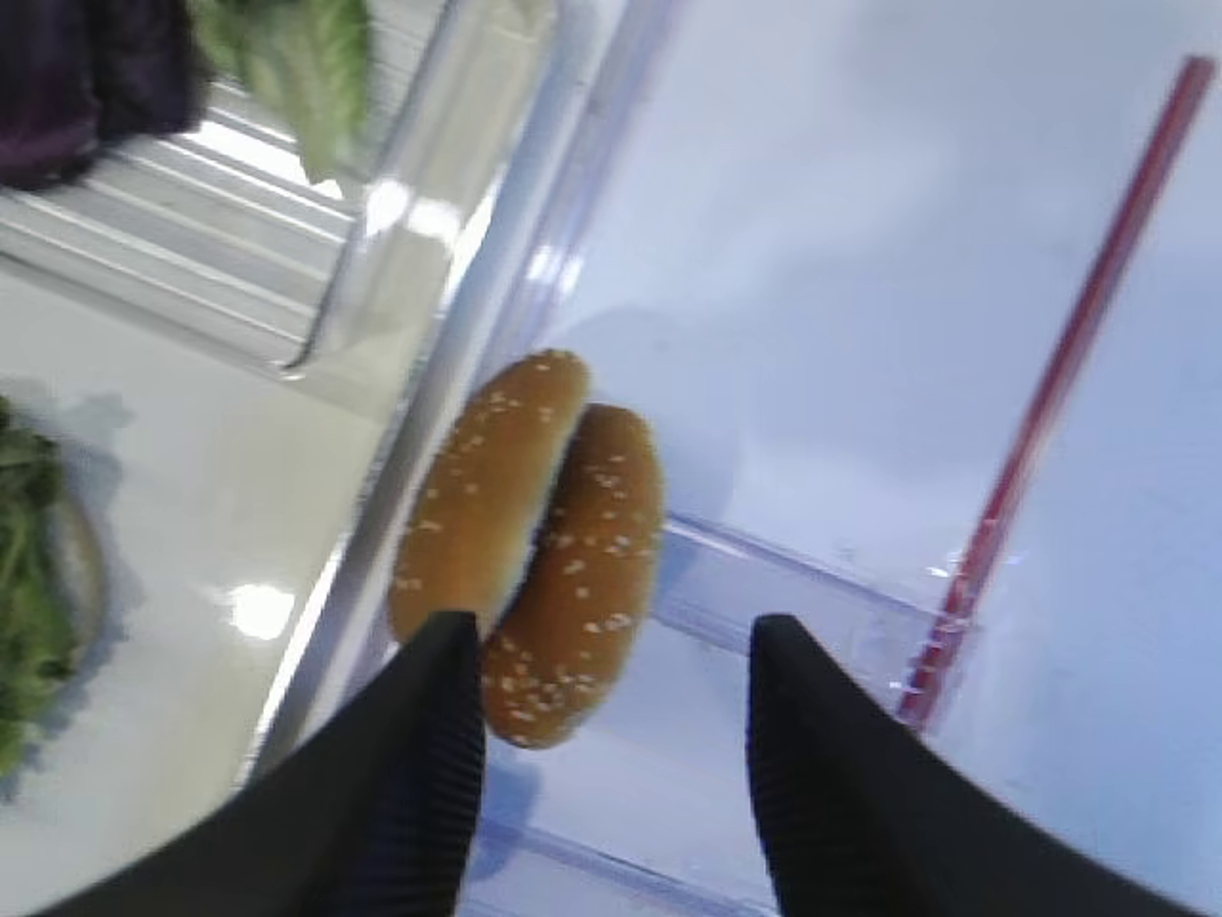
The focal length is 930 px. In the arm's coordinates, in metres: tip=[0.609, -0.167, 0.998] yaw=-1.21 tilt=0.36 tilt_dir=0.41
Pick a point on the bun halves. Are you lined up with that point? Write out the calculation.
Bun halves: pixel (535, 570)
Going straight down, the gripper lands at: (619, 562)
Gap right in the picture ≈ -0.020 m
Gap up in the picture ≈ -0.003 m
Picture right, in the arm's axes = (cos(yaw), sin(yaw)) = (cos(-1.21), sin(-1.21)) = (0.353, -0.936)
Picture up, in the arm's axes = (-sin(yaw), cos(yaw)) = (0.936, 0.353)
Move = gap right × picture right + gap up × picture up = -0.020 × (0.353, -0.936) + (-0.003) × (0.936, 0.353) = (-0.010, 0.018) m
Goal = tip + move = (0.609, -0.167) + (-0.010, 0.018) = (0.599, -0.149) m
Length of the move = √((-0.010)² + 0.018²) = 0.021 m
Lined up (within 0.02 m)? 0.021 ≥ 0.02, so no
